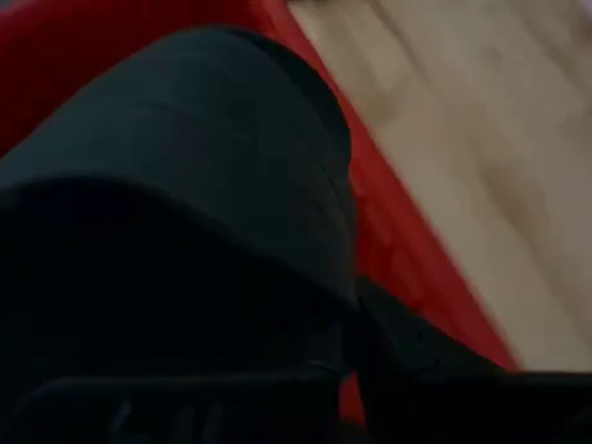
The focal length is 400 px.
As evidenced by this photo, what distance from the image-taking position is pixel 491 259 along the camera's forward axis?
374 millimetres

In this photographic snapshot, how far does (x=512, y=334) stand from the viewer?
0.343 meters

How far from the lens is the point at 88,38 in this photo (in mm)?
408

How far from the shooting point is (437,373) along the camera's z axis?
0.055 metres

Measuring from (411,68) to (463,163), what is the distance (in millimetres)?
153

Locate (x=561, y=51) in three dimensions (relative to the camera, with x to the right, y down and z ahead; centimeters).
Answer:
(30.6, -19.6, 44.5)

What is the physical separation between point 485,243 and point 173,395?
0.398 m

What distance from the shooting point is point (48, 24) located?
0.381 m

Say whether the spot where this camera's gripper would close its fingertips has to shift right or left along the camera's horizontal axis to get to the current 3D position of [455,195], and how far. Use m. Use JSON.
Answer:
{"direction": "right", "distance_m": 0.153}

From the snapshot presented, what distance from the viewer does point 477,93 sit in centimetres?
45.3

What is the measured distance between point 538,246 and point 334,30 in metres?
0.393

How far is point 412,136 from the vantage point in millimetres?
455

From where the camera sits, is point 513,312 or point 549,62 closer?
point 513,312

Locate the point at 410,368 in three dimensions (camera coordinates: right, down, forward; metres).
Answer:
(0.017, 0.022, 0.059)

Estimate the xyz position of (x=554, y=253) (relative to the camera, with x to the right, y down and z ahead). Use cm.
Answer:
(24.1, 2.9, 36.0)

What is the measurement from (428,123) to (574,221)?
182mm

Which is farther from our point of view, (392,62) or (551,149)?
(392,62)

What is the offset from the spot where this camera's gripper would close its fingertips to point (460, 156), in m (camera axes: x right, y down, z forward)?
(0.165, -0.092, 0.318)

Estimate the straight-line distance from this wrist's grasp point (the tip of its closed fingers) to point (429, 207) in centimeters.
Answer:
33.1

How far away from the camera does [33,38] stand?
38.6 centimetres

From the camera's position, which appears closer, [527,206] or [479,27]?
[527,206]

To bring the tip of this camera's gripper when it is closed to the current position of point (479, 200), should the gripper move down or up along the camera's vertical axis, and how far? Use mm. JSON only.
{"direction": "up", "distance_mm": 42}

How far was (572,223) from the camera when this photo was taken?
365mm

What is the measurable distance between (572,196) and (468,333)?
266 millimetres

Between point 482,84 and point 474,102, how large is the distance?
29 mm
